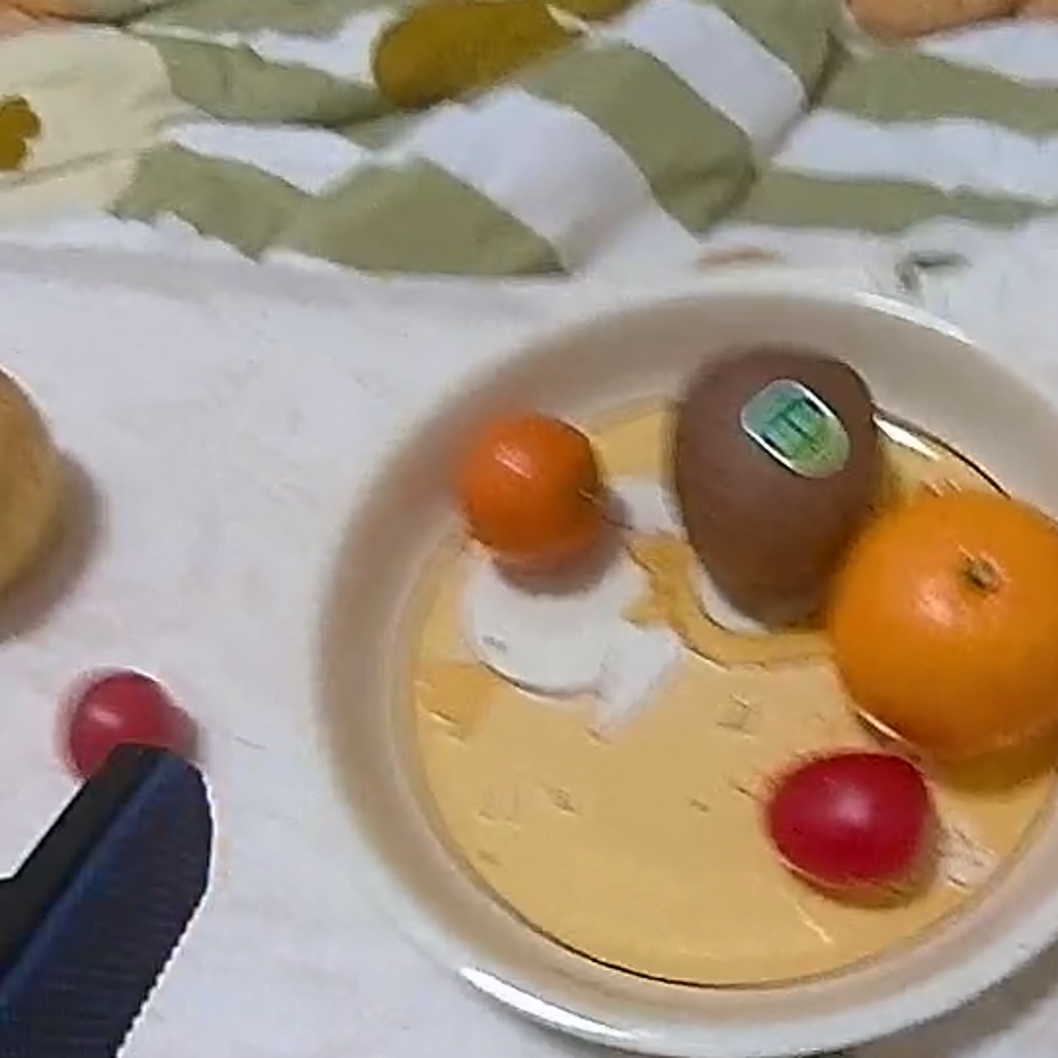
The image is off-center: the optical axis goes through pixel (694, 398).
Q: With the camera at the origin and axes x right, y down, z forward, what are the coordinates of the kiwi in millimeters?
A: (18, 6, 271)
